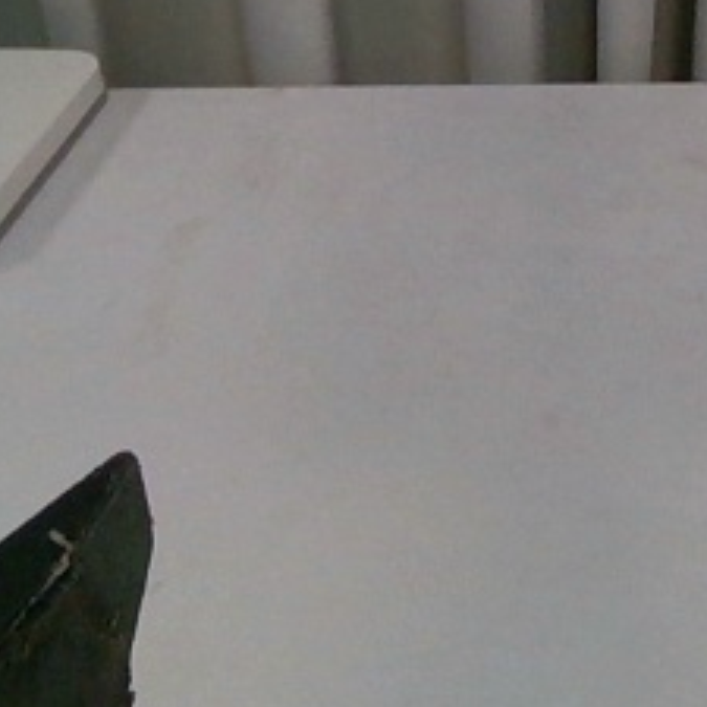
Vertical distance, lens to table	23.9 centimeters.
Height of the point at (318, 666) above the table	0.0 centimeters.
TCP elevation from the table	17.0 centimeters.
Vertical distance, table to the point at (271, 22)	1.8 centimeters.
